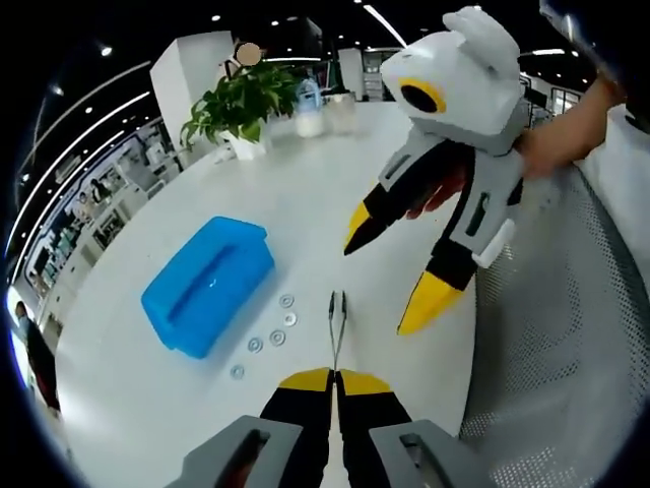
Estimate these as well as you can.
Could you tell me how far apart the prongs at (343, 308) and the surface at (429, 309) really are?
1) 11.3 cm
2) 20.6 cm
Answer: 1
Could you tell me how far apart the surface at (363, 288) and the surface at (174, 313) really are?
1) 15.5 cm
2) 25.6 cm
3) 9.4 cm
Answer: 2
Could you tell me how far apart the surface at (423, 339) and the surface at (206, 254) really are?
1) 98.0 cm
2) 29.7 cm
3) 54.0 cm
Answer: 2
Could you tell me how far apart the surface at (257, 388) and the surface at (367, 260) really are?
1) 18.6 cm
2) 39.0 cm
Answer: 1
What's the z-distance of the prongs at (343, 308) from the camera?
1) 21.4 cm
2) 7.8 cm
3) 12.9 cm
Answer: 1
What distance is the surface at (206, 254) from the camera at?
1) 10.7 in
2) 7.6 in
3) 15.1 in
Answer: 1
